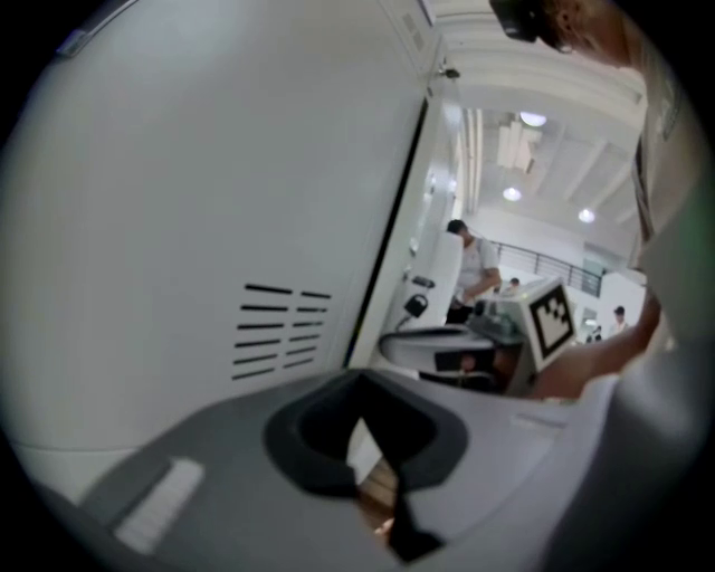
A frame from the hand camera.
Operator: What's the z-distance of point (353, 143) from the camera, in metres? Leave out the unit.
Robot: 0.10
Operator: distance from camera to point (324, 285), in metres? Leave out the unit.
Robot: 0.12
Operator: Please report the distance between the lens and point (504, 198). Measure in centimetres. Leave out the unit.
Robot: 400
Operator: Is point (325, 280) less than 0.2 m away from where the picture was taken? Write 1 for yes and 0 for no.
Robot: 1
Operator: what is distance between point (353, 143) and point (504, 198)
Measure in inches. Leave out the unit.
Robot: 264
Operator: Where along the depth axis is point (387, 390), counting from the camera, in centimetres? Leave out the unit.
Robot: 8
